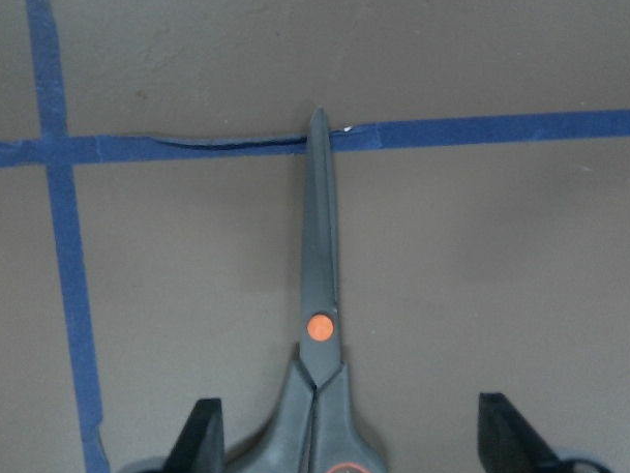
The distance between the lens and point (272, 49) is 0.173 meters.
The distance between the lens and point (503, 222) is 0.186 meters.
The distance between the lens and point (198, 272) is 0.185 meters.
The distance between the lens and point (411, 389) is 0.196 meters.
The distance between the lens and point (544, 426) is 0.201 meters.
The distance between the lens and point (147, 177) is 0.179 meters.
A string stretched from point (503, 222) to point (272, 49) would measure 0.108 meters.
